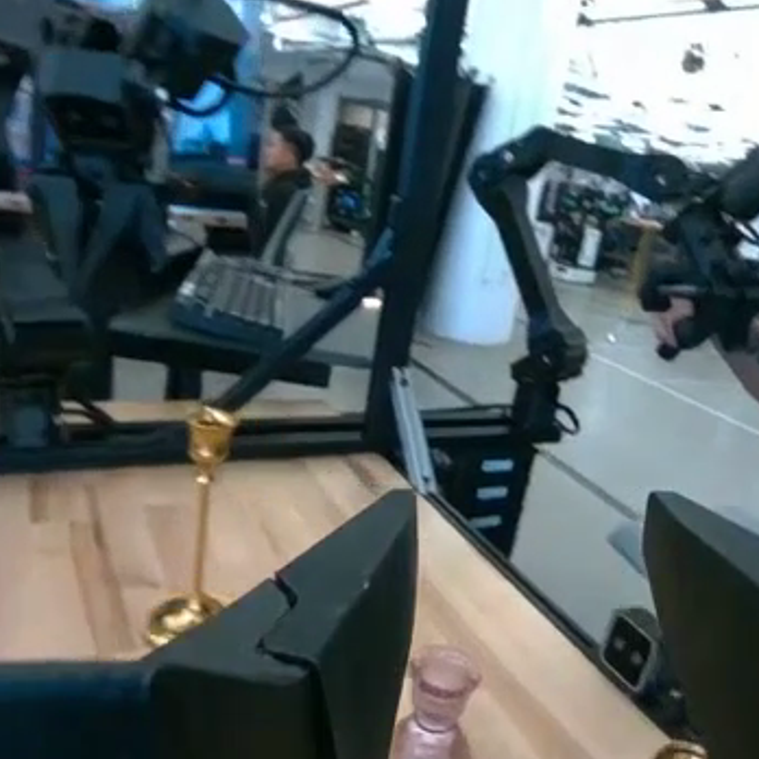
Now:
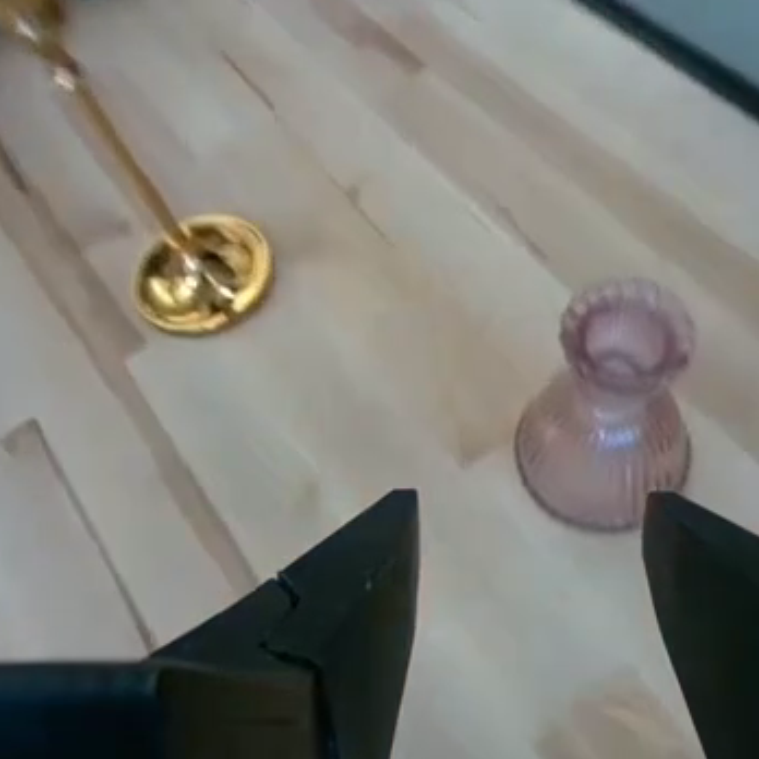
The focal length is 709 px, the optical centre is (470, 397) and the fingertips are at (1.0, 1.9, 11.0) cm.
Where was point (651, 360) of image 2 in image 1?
[455, 687]
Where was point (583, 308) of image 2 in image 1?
[423, 659]
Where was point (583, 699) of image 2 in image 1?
out of view
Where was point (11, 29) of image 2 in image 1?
[196, 451]
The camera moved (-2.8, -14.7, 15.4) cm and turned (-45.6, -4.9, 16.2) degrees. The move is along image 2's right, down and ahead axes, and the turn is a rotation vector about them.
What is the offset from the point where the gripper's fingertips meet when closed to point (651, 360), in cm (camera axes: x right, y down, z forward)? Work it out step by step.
Match in image 1: (455, 687)
Lens distortion: small
Without the rotation = (455, 687) rotated by (45.6, 4.9, -16.2) degrees = (517, 81)
Shift in y = 81 - 360 = -279 px
Pixels from centre = 81 - 397 = -316 px
Depth = (focal length * move down - pixels from centre * move ahead) / shift = (709 * (-14.7) - (-316) * 15.4) / (-279) = (-10422.3 - (-4866.4)) / (-279) = -5555.9 / (-279) = 19.9 cm
Right of the camera = (x - centre x) * depth / focal length = (651 - 470) * 19.9 / 709 = 5.1 cm
Down from the camera = (y - centre y) * depth / focal length = (360 - 397) * 19.9 / 709 = -1.0 cm
From the fingertips = (right, down, depth) - fingertips = (5.1, -1.0, 19.9) - (1.0, 1.9, 11.0) = (4.1, -2.9, 8.9) cm
Between the fingers? no
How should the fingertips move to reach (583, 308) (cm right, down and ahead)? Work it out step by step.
Match in image 1: (423, 659)
Lens distortion: small
Without the rotation = (423, 659) rotated by (45.6, 4.9, -16.2) degrees = (478, 63)
Shift in y = 63 - 308 = -245 px
Pixels from centre = 63 - 397 = -334 px
Depth = (focal length * move down - pixels from centre * move ahead) / shift = (709 * (-14.7) - (-334) * 15.4) / (-245) = (-10422.3 - (-5143.6)) / (-245) = -5278.7 / (-245) = 21.5 cm
Right of the camera = (x - centre x) * depth / focal length = (583 - 470) * 21.5 / 709 = 3.4 cm
Down from the camera = (y - centre y) * depth / focal length = (308 - 397) * 21.5 / 709 = -2.7 cm
From the fingertips = (right, down, depth) - fingertips = (3.4, -2.7, 21.5) - (1.0, 1.9, 11.0) = (2.4, -4.6, 10.5) cm
Between the fingers? no
